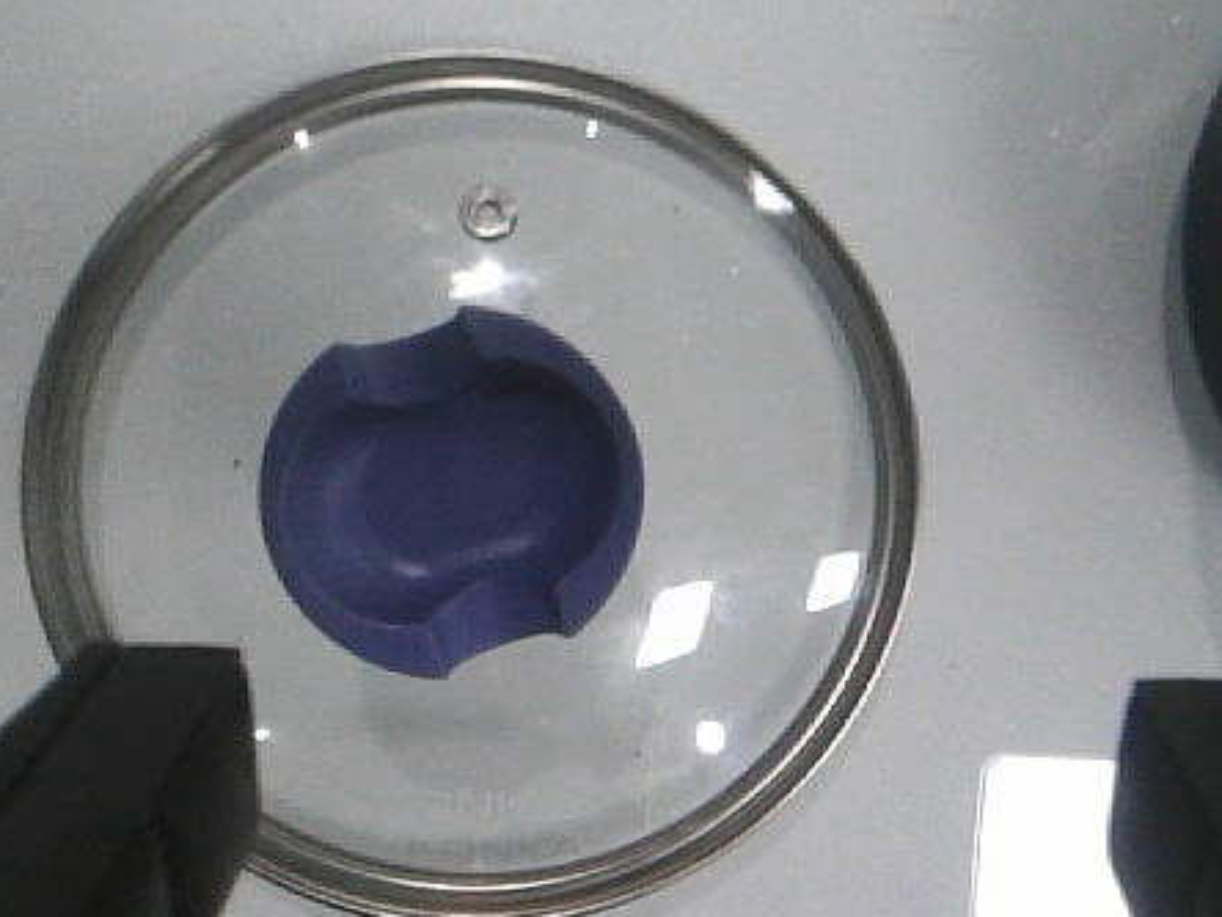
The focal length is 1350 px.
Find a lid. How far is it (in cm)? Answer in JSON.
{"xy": [472, 395], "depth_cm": 22.2}
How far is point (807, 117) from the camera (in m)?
0.28
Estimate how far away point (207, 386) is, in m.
0.27
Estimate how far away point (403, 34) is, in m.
0.27
